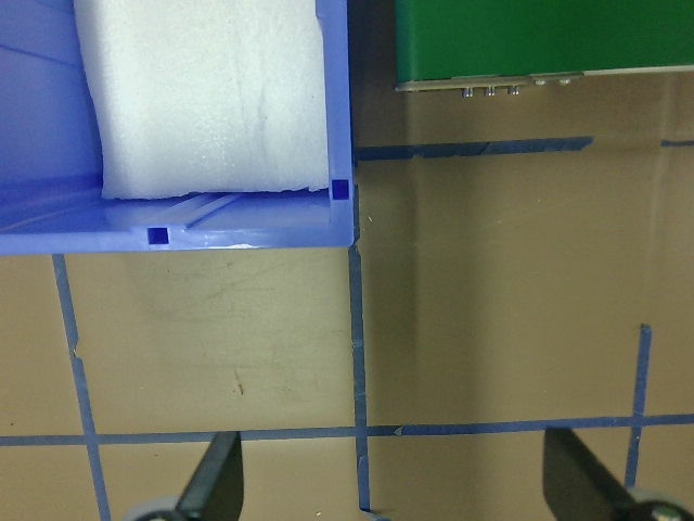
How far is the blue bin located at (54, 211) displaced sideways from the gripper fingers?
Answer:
19.8 cm to the left
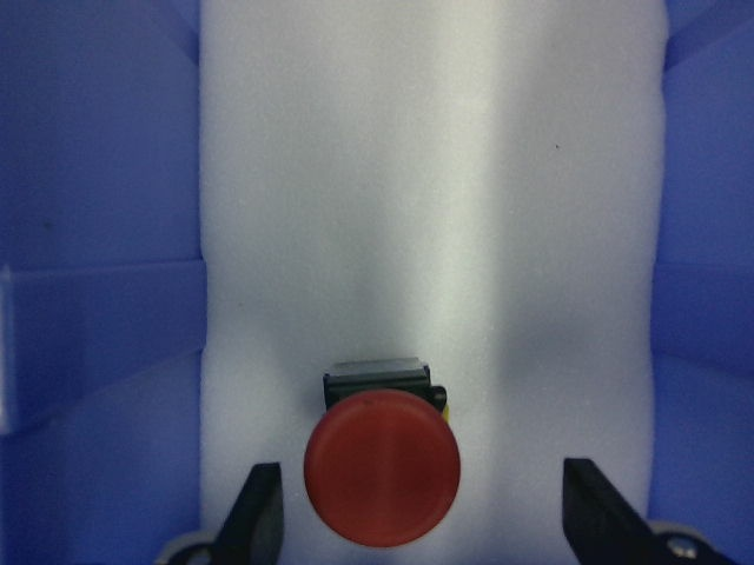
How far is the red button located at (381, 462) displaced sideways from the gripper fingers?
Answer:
1.1 cm to the left
